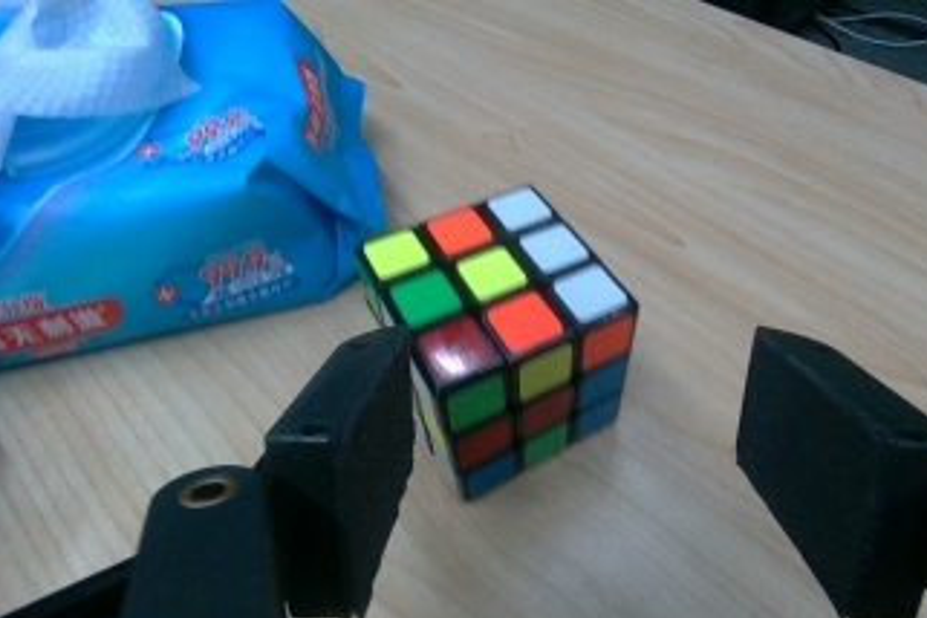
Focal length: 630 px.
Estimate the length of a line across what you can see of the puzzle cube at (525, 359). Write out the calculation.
Physical size ≈ 7.4 cm
Edge pixels: (461, 209), (563, 445)
Size in pixels = √((563 − 461)² + (445 − 209)²) = 257 px
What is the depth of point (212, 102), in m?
0.205
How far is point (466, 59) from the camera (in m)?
0.346
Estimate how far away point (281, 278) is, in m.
0.216
